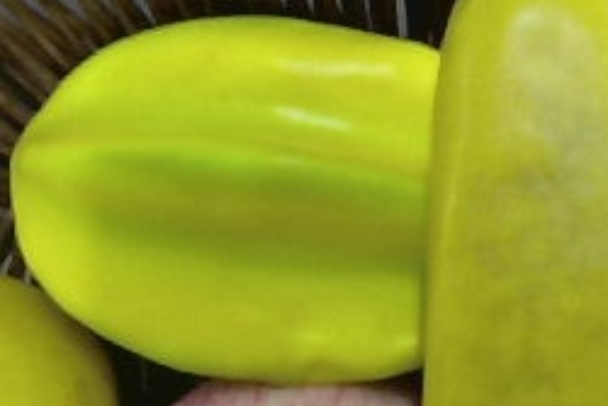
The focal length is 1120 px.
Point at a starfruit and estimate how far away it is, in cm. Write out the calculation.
Position in the image: (215, 181)
Opposite edges: (208, 372), (229, 18)
Apparent size = √((229 − 208)² + (372 − 18)²) = 355 px
True size ≈ 6.8 cm
Distance from the camera = focal length × true size ÷ apparent size = 1120 × 6.8 ÷ 355 = 21.5 cm
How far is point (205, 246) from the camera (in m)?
0.202
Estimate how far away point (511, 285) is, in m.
0.168
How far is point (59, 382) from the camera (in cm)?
21.3
